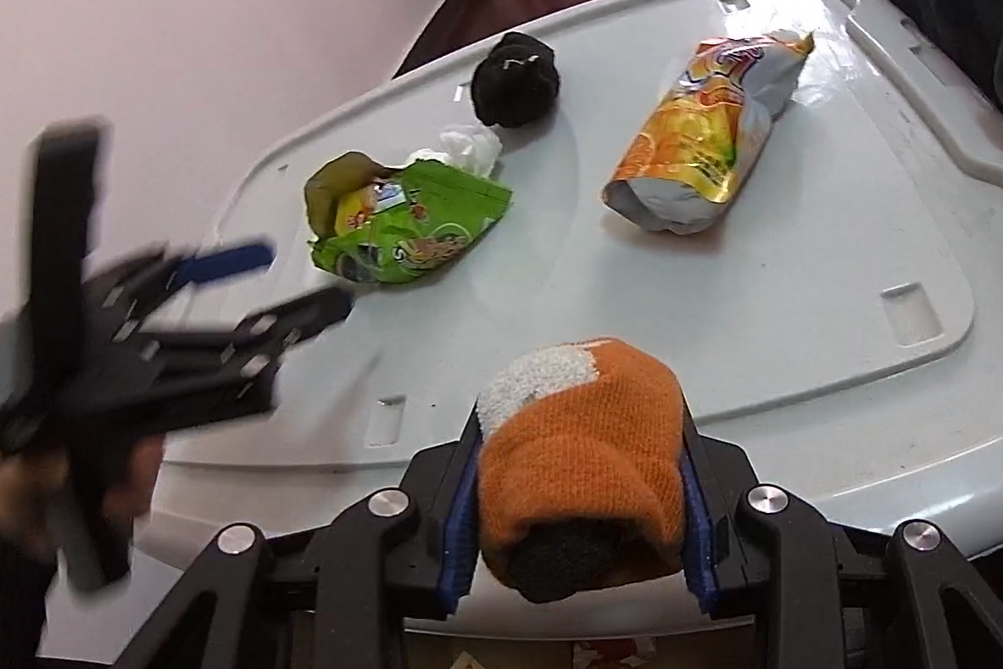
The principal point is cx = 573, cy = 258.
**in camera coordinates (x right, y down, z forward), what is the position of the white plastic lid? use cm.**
(16.6, -2.7, 18.5)

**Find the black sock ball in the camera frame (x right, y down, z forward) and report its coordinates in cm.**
(-3.9, -12.3, 30.9)

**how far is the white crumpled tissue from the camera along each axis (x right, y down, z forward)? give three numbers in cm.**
(-6.3, -7.6, 29.6)

